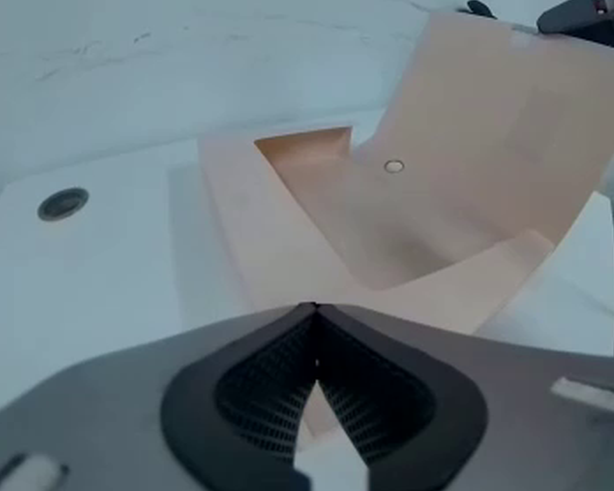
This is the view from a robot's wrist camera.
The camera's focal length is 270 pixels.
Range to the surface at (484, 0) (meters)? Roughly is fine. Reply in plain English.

The camera sees the surface at (484, 0) at a depth of 0.69 meters.

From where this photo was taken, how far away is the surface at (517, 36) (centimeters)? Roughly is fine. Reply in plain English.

Along the camera's viewing axis, the surface at (517, 36) is 22 centimeters out.

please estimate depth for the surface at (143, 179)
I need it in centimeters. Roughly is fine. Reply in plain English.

From the lens, the surface at (143, 179) is about 32 centimeters away.

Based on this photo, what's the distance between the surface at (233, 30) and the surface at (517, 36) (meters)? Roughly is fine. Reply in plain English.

The surface at (233, 30) and the surface at (517, 36) are 0.45 meters apart.

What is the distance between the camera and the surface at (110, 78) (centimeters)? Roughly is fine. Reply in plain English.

The distance between the lens and the surface at (110, 78) is 29 centimeters.

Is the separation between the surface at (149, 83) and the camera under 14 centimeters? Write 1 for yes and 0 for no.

0

